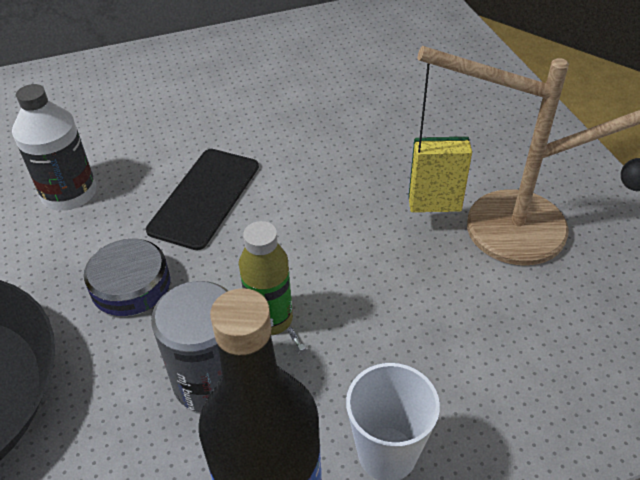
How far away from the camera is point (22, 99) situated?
74.9cm

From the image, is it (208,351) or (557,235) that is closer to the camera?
(208,351)

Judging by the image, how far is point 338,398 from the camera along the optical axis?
26.19 inches

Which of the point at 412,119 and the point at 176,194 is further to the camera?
the point at 412,119

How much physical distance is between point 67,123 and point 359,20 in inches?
20.71

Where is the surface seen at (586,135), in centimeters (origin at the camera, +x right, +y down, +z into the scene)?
(26.4, -10.4, 70.1)

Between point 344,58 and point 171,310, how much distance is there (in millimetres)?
578

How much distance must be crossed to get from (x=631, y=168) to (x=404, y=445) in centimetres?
40.0

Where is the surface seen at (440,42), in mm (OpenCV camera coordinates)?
(183, -299, 1071)

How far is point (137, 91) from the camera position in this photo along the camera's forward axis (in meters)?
1.003

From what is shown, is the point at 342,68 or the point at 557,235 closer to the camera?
the point at 557,235

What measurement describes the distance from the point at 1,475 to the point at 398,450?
0.351 m

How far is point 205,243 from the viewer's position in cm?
79.4

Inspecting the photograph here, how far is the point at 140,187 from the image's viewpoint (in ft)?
2.847

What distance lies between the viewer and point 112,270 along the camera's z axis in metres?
0.732

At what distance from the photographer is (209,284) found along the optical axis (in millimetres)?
620

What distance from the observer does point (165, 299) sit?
24.01 inches
